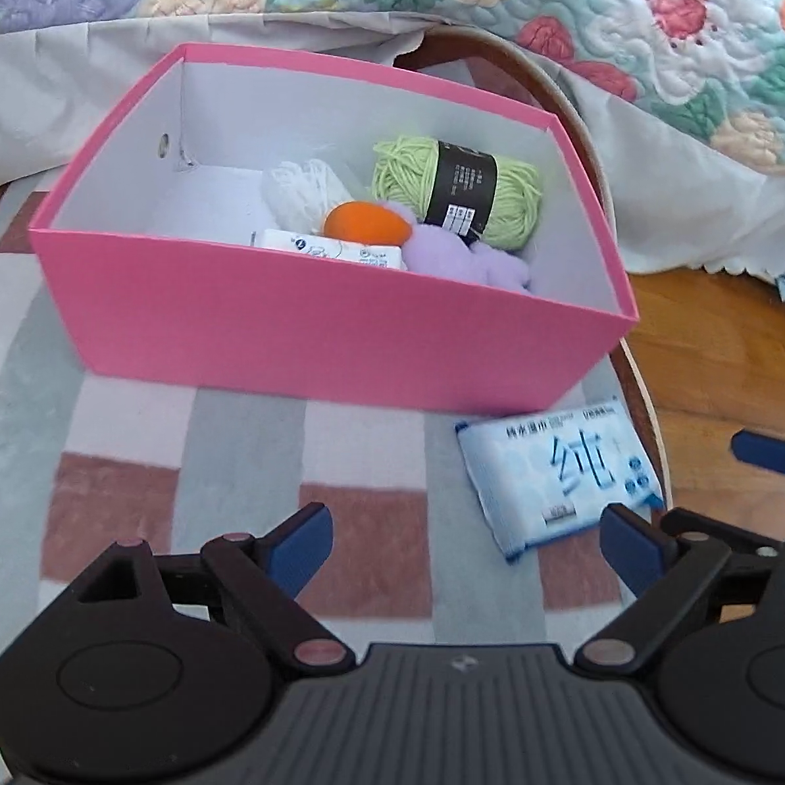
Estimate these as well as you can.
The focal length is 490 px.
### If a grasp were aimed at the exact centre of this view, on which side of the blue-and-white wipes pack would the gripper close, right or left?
left

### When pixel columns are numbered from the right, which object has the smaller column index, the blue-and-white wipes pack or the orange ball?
the blue-and-white wipes pack

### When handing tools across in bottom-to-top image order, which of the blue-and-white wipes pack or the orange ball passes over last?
the orange ball

